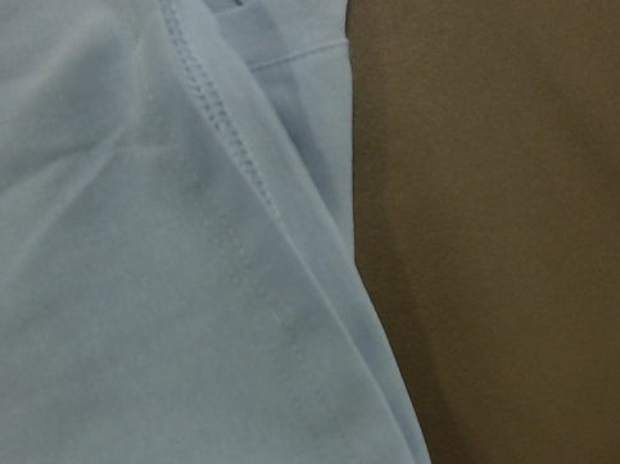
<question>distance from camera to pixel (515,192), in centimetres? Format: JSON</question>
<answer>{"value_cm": 15.1}</answer>
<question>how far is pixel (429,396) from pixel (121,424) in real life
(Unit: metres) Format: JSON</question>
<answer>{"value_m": 0.078}</answer>
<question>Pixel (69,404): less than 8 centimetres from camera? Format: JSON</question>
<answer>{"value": false}</answer>
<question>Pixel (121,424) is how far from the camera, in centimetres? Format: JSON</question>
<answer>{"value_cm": 15.0}</answer>
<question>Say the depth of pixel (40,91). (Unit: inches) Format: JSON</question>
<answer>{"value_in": 6.3}</answer>
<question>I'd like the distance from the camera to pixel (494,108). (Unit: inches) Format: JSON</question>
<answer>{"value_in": 6.1}</answer>
